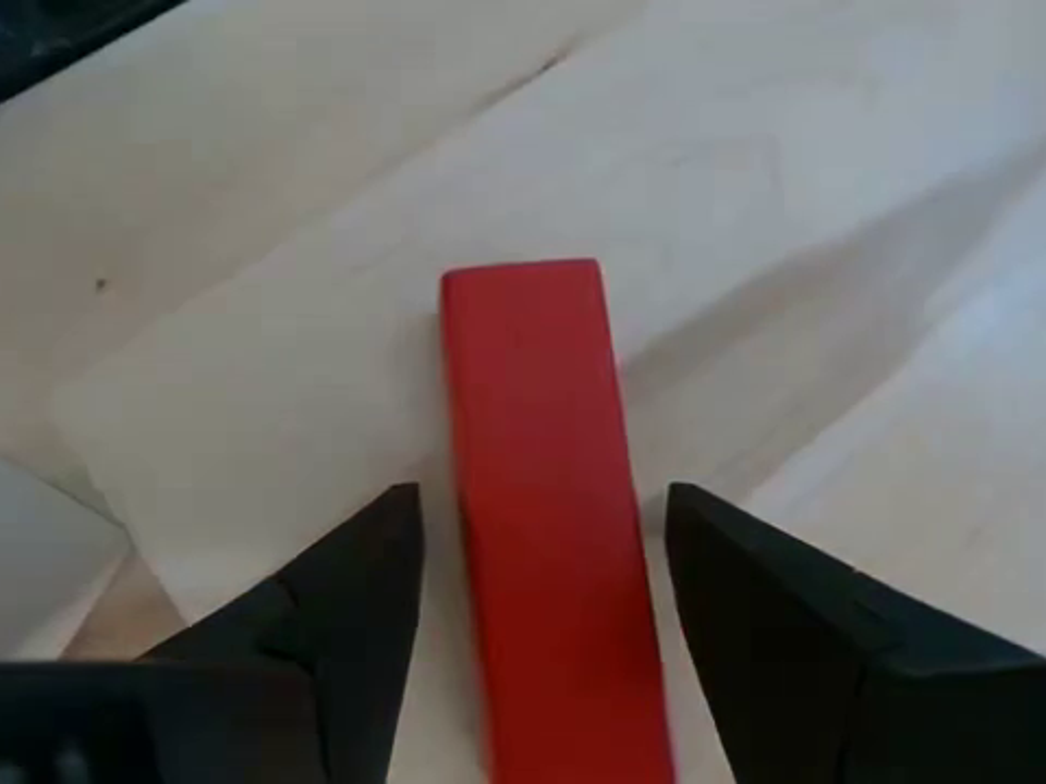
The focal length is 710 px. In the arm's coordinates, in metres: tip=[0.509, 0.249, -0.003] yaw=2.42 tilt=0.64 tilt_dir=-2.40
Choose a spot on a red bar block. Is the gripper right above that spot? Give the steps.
Red bar block: pixel (550, 543)
Spot straight below the gripper: (552, 515)
Offset right in the picture ≈ -0.002 m
Offset up in the picture ≈ -0.005 m
Picture right, in the arm's axes = (cos(yaw), sin(yaw)) = (cos(2.42), sin(2.42)) = (-0.751, 0.661)
Picture up, in the arm's axes = (-sin(yaw), cos(yaw)) = (-0.661, -0.751)
Move = offset right × picture right + offset up × picture up = -0.002 × (-0.751, 0.661) + (-0.005) × (-0.661, -0.751) = (0.005, 0.002) m
Goal = tip + move = (0.509, 0.249) + (0.005, 0.002) = (0.514, 0.251) m
Distance to move = √(0.005² + 0.002²) = 0.005 m
Lined up (within 0.02 m)? 0.005 < 0.02, so yes
